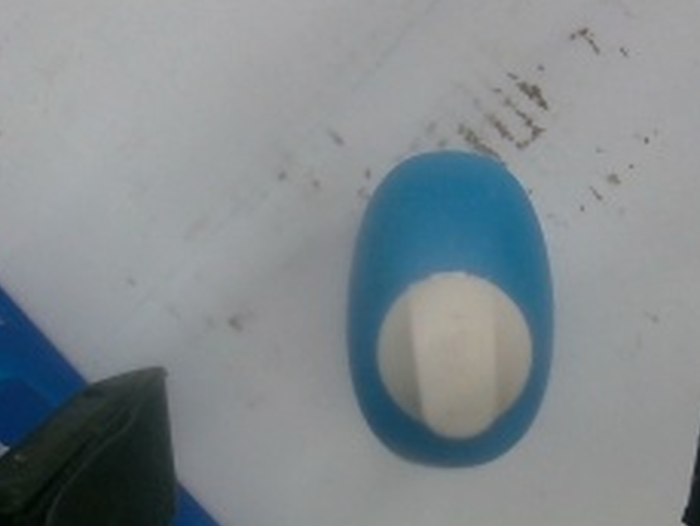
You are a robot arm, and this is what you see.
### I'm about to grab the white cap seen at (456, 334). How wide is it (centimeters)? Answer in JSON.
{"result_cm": 3.2}

